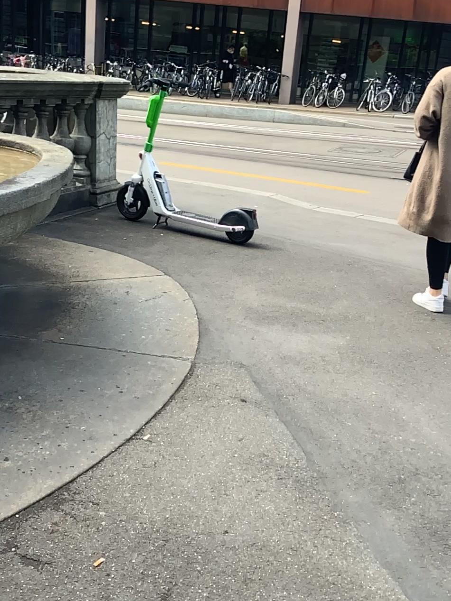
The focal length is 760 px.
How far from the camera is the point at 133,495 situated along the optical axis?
8.25 ft

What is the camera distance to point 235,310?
429 centimetres

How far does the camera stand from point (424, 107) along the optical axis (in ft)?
13.8

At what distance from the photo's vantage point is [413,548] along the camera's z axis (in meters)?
2.35

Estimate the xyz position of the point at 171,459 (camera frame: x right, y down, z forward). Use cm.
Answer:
(-19, 57, 275)

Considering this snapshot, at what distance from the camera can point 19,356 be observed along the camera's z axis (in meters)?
3.45

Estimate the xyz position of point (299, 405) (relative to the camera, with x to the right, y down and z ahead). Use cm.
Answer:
(32, 45, 323)

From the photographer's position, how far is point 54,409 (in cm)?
301

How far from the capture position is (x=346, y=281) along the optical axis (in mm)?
4963

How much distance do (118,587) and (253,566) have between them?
39 cm

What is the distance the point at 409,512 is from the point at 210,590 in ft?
2.58

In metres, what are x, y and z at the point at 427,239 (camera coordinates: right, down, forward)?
(1.19, -0.36, 4.43)

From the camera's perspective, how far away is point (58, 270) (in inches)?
185

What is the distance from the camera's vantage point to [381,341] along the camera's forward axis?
13.1 feet

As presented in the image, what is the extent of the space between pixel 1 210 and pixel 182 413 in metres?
1.09
